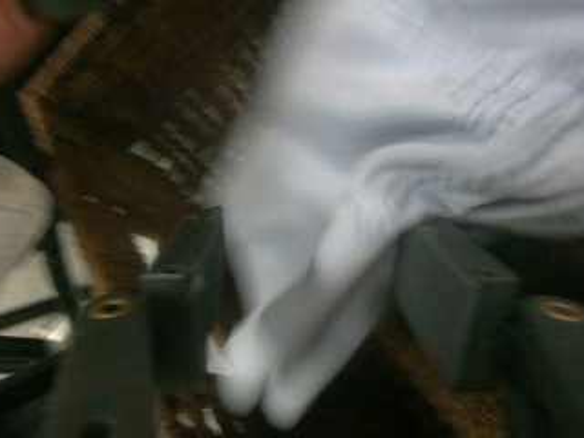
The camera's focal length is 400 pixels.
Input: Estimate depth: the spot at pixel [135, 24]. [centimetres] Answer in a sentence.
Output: I'd estimate 19.9 centimeters.
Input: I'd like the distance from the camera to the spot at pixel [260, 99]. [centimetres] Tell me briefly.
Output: 27.3 centimeters from the camera.
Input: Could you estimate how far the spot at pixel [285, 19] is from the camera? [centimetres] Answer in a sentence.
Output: The camera is 24.4 centimeters from the spot at pixel [285, 19].
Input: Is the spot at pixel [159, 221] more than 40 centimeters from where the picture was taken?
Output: No
